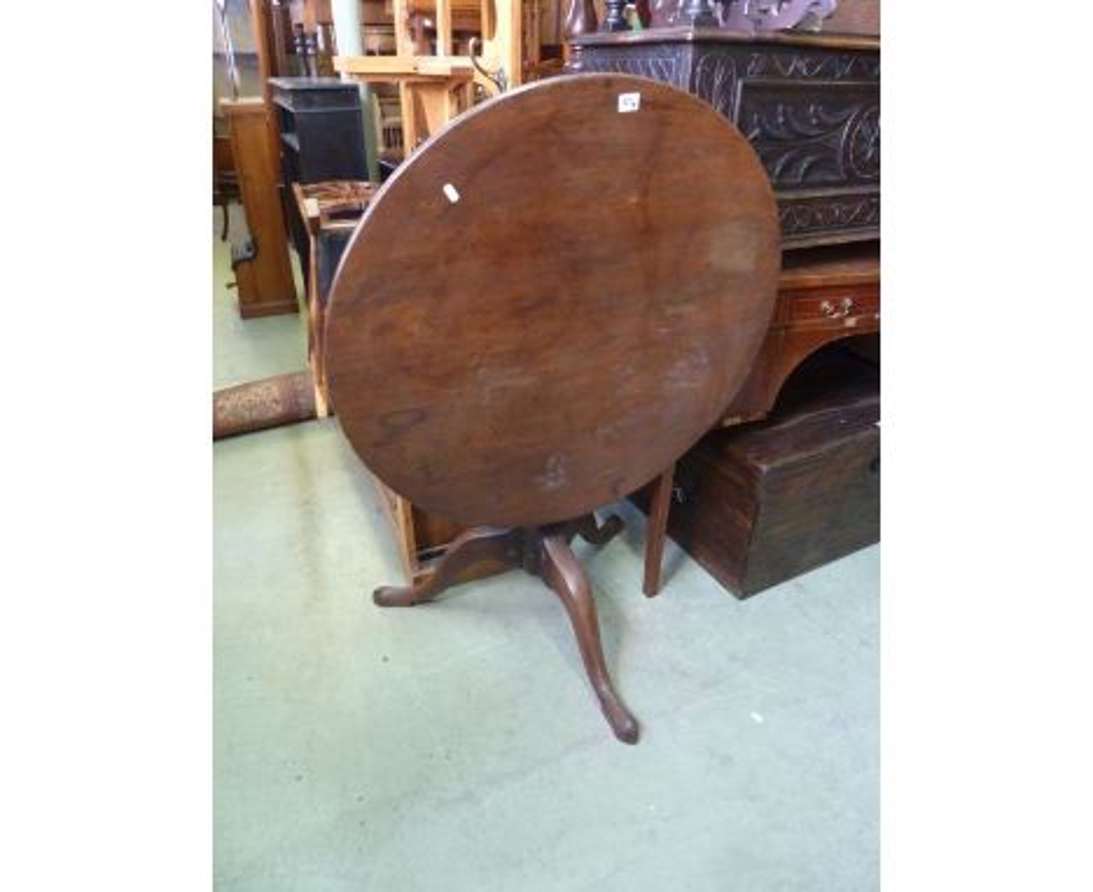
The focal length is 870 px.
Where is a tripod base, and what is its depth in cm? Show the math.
Position in the image: (552, 573)
Opposite edges: (461, 535), (636, 722)
Size in the image = sqrt((636 - 461)^2 + (722 - 535)^2) = 256 px
True size: about 51.6 cm
Depth = focal length * true size / size in the image = 870 * 51.6 / 256 = 175.4 cm
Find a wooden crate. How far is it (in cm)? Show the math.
Position in the image: (785, 479)
Opposite edges: (704, 566), (879, 370)
Size in the image = sqrt((879 - 704)^2 + (566 - 370)^2) = 263 px
True size: about 58.4 cm
Depth = focal length * true size / size in the image = 870 * 58.4 / 263 = 193.2 cm
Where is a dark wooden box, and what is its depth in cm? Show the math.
Position in the image: (776, 113)
Opposite edges: (580, 36), (879, 178)
Size in the image = sqrt((879 - 580)^2 + (178 - 36)^2) = 331 px
True size: about 63.0 cm
Depth = focal length * true size / size in the image = 870 * 63.0 / 331 = 165.6 cm
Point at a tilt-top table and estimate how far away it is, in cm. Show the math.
Position in the image: (552, 323)
Opposite edges: (430, 598), (650, 85)
Size in the image = sqrt((650 - 430)^2 + (598 - 85)^2) = 558 px
True size: about 86.2 cm
Depth = focal length * true size / size in the image = 870 * 86.2 / 558 = 134.4 cm
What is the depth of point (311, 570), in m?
1.986
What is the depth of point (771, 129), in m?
1.617
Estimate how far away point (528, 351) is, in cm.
134.6
